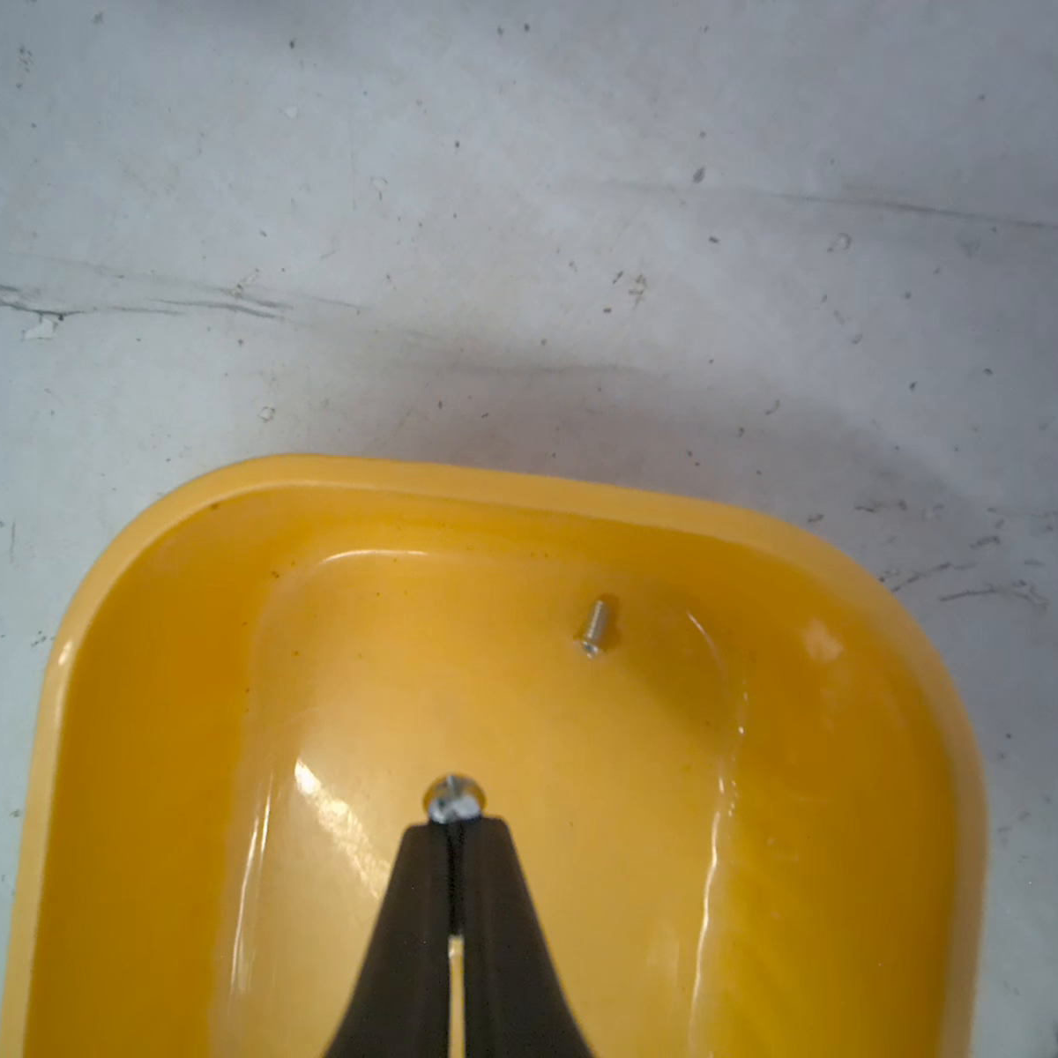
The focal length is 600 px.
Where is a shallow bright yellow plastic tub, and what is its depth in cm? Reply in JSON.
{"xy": [316, 644], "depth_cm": 16.9}
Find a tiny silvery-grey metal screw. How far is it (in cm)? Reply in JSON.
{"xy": [592, 633], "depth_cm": 15.9}
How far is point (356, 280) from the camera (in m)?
0.17
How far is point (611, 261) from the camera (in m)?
0.17
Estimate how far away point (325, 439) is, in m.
0.17
